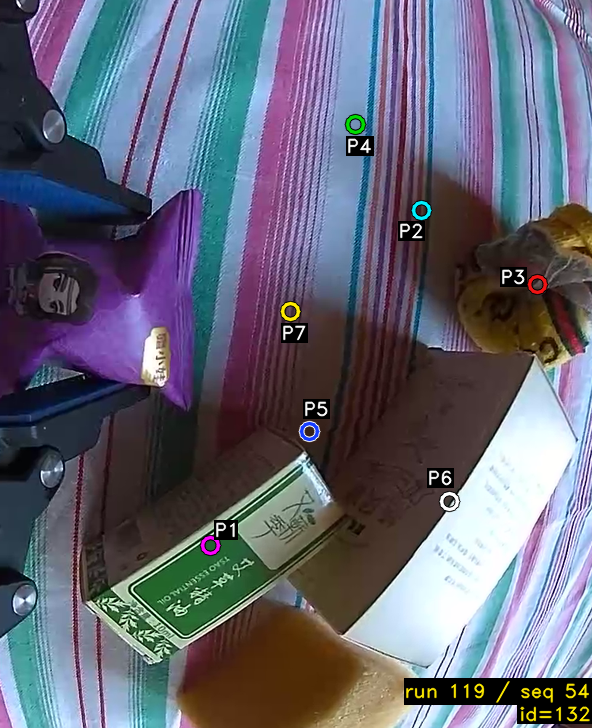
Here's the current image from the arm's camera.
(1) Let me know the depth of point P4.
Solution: roughly 14.3 cm
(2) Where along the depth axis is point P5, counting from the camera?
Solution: roughly 14.7 cm
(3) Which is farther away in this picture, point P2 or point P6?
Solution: point P2
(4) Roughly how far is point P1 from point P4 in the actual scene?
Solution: roughly 14.3 cm
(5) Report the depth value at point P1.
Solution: roughly 10.4 cm
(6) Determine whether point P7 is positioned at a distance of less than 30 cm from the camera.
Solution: yes
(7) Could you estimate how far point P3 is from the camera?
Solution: roughly 13.5 cm
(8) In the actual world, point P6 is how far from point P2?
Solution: roughly 10.6 cm
